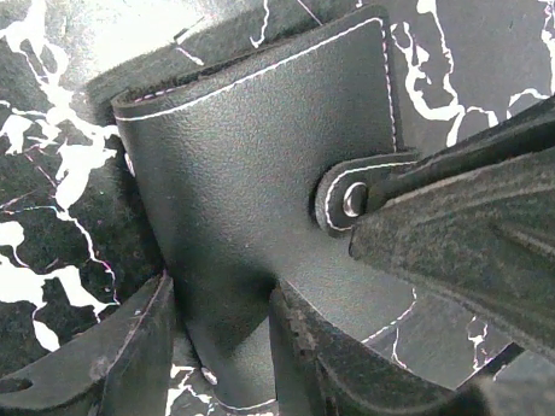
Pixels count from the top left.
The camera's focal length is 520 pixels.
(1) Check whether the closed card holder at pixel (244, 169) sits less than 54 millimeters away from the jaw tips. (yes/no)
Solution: yes
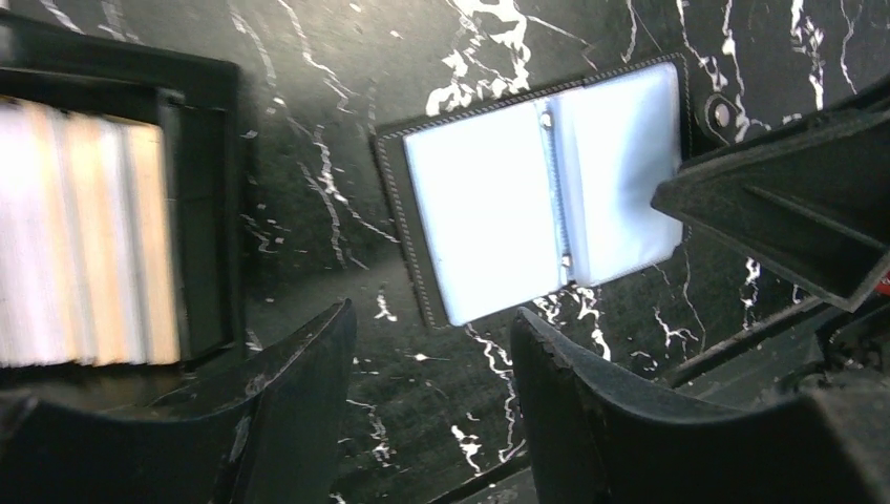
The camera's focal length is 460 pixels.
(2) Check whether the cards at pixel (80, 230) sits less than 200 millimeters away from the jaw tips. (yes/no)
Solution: yes
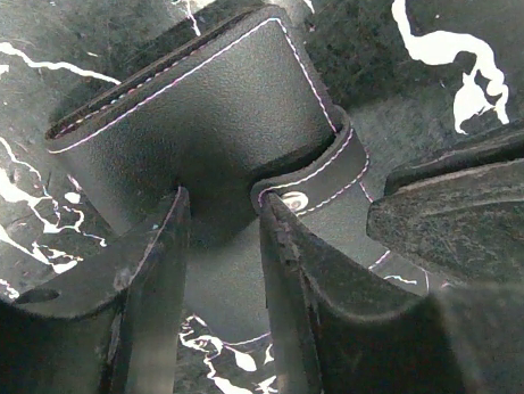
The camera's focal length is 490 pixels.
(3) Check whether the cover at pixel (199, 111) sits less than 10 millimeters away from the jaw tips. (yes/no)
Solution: no
